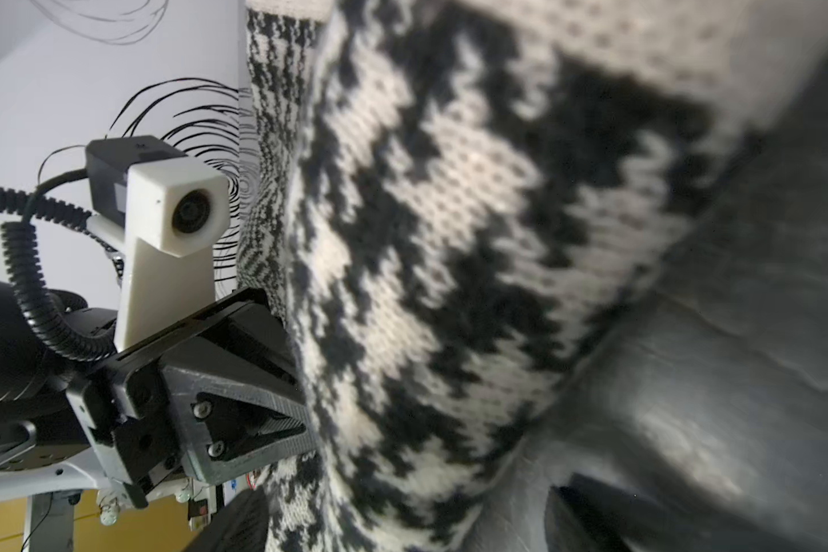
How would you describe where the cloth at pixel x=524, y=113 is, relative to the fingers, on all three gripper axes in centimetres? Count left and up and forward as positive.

[-1.4, 8.5, -1.0]

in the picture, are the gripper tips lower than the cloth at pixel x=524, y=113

yes

